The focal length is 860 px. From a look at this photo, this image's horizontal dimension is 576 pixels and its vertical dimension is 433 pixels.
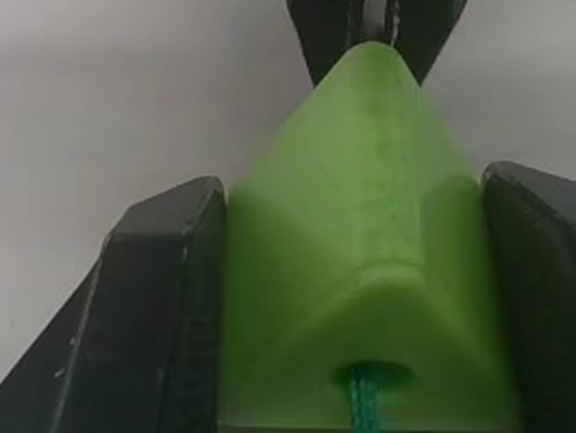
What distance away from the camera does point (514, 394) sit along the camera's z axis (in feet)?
0.28

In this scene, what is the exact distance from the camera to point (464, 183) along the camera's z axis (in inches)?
3.70

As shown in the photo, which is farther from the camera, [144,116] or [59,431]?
[144,116]

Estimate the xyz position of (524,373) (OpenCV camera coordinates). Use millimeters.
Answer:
(22, 15, 83)

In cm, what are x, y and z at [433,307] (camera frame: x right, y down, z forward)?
(1.3, 0.8, 7.7)

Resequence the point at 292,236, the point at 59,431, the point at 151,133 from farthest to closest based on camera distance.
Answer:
the point at 151,133
the point at 292,236
the point at 59,431

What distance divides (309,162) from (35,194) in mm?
39

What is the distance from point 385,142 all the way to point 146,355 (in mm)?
34

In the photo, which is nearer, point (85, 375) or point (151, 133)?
point (85, 375)

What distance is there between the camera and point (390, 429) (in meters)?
0.09

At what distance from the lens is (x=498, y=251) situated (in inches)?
3.52

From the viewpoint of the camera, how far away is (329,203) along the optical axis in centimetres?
8.5

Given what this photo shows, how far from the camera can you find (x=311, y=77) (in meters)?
0.10

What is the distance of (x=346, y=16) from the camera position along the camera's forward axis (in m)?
0.10

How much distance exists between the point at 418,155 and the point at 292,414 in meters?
0.03

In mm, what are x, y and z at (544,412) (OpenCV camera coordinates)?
(23, 17, 79)

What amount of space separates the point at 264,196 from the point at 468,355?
0.03 metres

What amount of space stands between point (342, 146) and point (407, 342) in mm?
21

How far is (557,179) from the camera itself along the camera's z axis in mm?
90

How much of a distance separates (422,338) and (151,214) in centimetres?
2.8

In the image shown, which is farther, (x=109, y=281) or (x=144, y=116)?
(x=144, y=116)

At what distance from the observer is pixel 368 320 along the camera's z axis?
79mm

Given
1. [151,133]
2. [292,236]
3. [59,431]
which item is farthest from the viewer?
[151,133]
